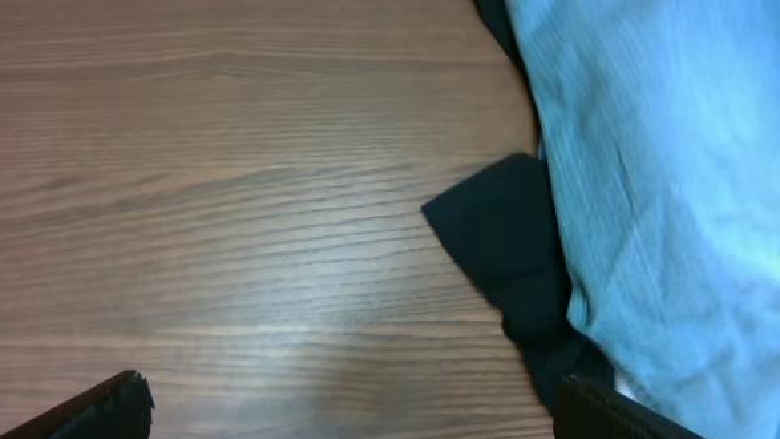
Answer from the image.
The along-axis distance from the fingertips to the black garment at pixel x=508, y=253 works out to 21.4cm.
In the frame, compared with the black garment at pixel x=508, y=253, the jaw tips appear lower.
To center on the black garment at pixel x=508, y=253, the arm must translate right.
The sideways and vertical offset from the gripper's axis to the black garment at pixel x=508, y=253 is 11.5cm right and 7.1cm down.
